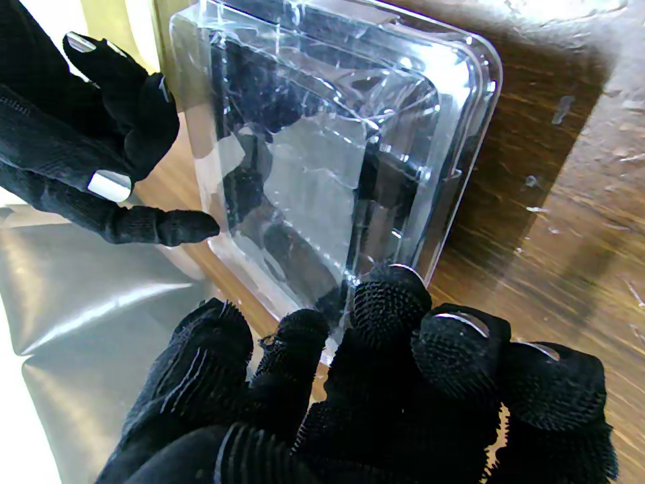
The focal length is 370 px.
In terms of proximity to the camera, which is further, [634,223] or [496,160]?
[496,160]

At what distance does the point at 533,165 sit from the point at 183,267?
1.418 ft

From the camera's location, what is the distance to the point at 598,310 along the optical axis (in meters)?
0.117

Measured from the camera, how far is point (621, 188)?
102 millimetres

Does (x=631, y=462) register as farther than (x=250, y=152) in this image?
No

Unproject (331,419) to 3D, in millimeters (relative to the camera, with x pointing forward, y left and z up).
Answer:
(100, -3, -49)

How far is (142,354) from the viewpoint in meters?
0.375

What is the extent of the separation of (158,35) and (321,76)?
0.753ft

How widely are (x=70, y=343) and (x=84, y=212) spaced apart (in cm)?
26.2

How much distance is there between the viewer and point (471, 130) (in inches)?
4.04

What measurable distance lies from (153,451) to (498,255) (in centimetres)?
12.6

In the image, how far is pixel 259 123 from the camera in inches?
7.04

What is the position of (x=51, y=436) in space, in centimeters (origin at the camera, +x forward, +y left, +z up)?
(31.0, 23.8, -17.0)

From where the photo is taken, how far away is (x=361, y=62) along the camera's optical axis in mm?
124

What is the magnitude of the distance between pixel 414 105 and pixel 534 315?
0.289 feet

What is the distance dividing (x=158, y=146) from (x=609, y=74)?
194mm

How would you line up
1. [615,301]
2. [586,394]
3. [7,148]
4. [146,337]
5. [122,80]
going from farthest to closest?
[146,337], [122,80], [7,148], [615,301], [586,394]

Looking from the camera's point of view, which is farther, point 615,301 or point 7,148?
point 7,148

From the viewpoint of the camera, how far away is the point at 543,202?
0.120 metres

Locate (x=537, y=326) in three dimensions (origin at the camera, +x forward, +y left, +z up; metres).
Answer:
(0.136, -0.080, -0.031)

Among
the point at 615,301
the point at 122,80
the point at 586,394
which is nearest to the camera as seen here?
the point at 586,394

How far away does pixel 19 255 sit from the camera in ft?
1.533

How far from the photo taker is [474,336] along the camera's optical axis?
9.2 centimetres
